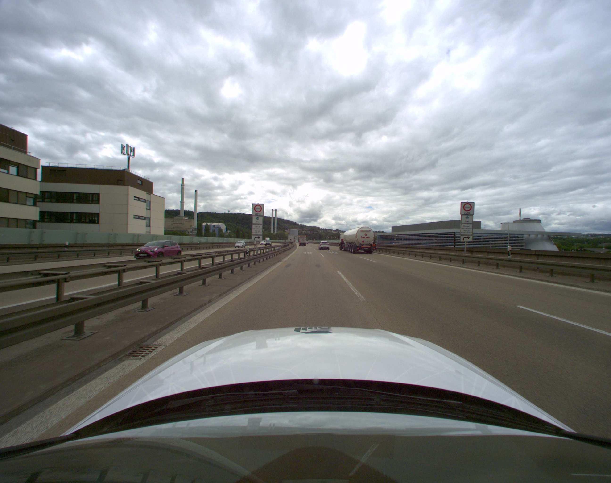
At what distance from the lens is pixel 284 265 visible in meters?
15.2

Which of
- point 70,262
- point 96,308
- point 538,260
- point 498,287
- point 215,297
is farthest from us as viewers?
point 70,262

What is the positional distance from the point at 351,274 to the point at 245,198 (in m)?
9.39

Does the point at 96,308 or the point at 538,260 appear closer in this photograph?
the point at 96,308

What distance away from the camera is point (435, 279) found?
364 inches

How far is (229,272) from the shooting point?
10.4 meters

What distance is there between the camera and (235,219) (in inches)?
617

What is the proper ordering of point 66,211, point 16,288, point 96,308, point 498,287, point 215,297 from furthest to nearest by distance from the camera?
point 66,211 → point 498,287 → point 215,297 → point 16,288 → point 96,308

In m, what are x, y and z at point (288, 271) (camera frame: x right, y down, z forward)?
(-1.12, 1.63, 11.93)

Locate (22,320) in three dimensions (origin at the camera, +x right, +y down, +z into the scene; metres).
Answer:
(-3.11, 0.86, 2.48)

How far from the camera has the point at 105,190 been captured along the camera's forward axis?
47.6m

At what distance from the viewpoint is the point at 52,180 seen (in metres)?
48.3

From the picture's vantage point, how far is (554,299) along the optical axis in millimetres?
5979

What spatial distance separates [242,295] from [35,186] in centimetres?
5394

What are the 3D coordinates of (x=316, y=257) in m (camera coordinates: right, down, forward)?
(0.68, 1.72, 23.00)

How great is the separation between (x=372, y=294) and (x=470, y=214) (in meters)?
12.7

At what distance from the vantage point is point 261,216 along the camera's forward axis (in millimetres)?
16225

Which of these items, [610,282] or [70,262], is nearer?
[610,282]

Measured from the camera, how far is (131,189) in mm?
49375

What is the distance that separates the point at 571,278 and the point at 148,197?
2720 inches

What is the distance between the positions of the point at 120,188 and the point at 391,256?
5542 centimetres

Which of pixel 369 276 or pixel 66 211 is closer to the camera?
pixel 369 276

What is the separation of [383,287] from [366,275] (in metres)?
2.83
